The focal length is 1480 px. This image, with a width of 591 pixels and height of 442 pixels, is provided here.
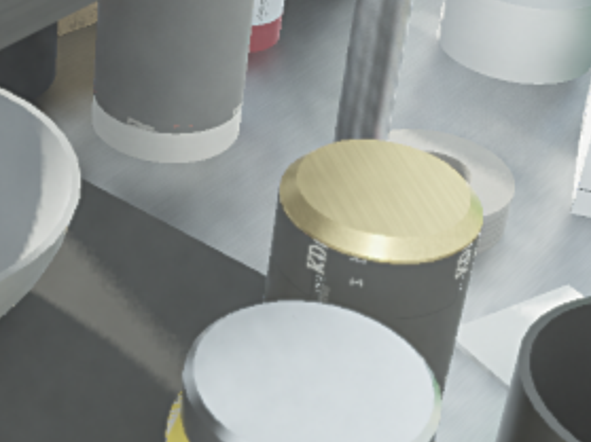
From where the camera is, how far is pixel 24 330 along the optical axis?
1.676 ft

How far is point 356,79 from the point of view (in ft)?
1.573

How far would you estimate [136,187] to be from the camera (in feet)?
2.017

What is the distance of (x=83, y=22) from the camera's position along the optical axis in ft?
2.356

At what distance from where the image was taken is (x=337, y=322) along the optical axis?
1.181 ft

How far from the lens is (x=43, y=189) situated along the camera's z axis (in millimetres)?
521

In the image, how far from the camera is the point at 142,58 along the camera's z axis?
1.981ft
